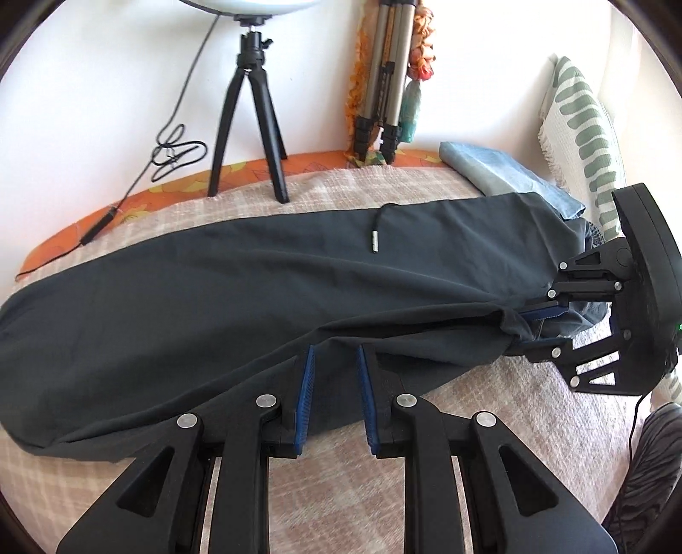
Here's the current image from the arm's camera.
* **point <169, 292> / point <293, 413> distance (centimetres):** 16.0
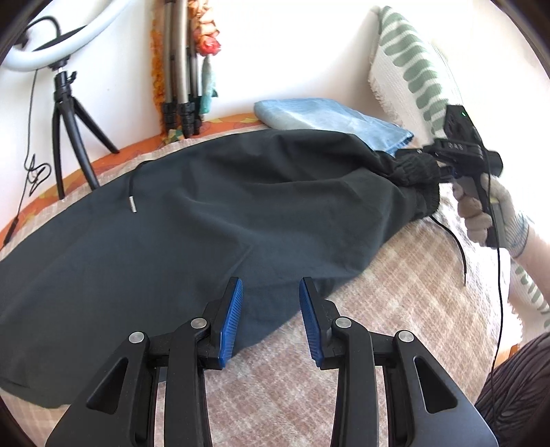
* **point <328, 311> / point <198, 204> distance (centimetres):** 15.4
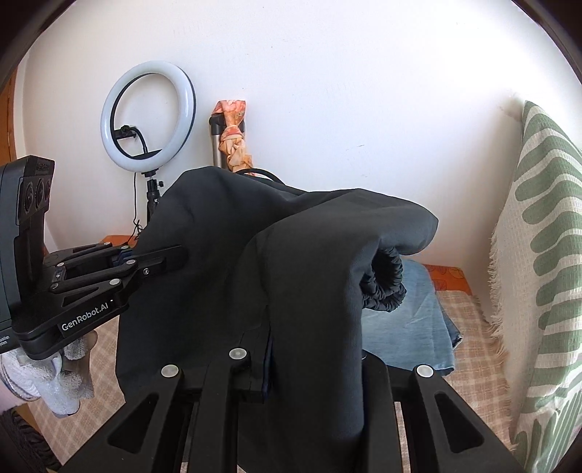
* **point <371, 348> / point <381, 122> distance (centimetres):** 34.5
